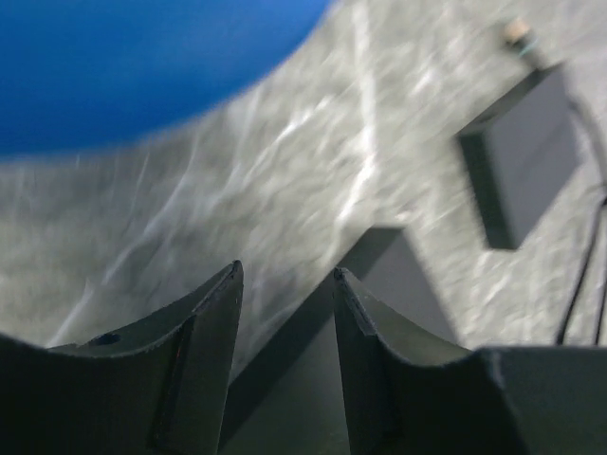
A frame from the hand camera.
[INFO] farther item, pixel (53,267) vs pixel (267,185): Pixel (267,185)
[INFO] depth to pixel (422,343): 7 cm
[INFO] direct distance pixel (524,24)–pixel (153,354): 41 cm
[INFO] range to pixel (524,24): 33 cm
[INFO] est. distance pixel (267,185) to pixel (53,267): 9 cm
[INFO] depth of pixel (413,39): 24 cm
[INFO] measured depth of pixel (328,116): 20 cm
